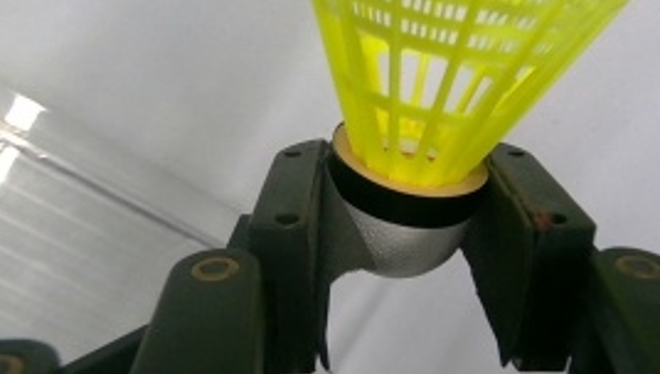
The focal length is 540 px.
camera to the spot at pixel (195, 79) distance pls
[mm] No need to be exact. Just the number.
192

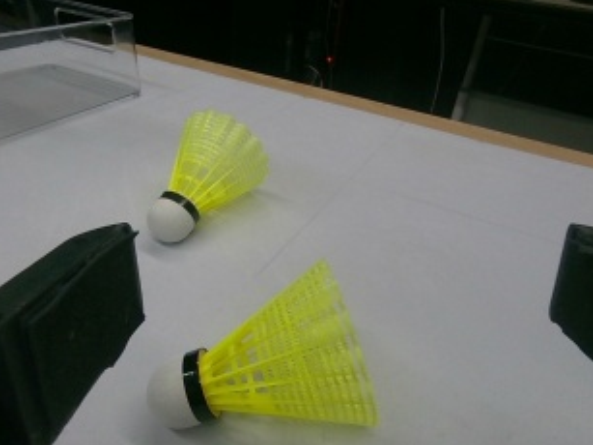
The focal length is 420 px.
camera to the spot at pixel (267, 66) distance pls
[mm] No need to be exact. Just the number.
1541

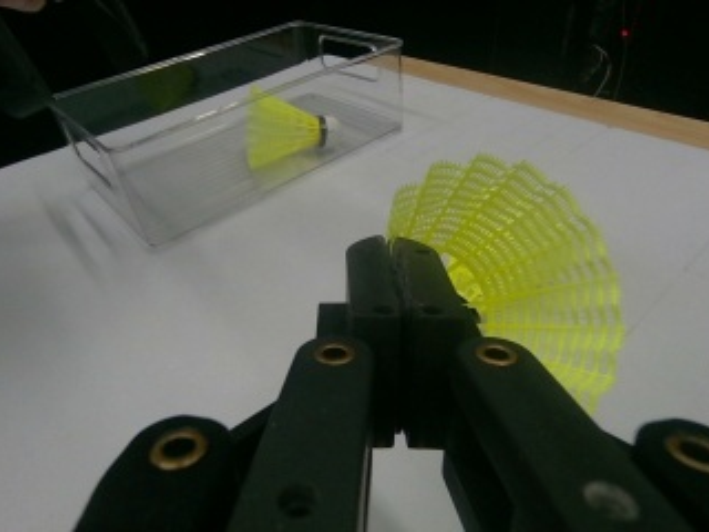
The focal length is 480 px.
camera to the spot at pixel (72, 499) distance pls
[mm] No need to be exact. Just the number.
198

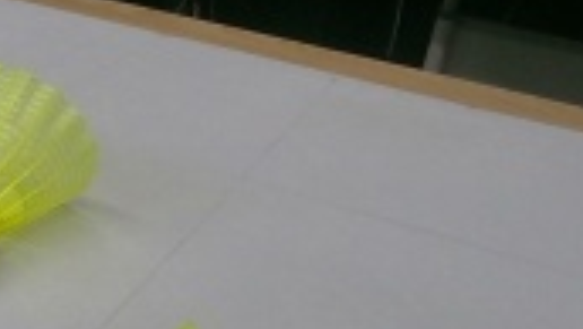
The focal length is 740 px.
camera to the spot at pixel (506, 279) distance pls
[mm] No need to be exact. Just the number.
295

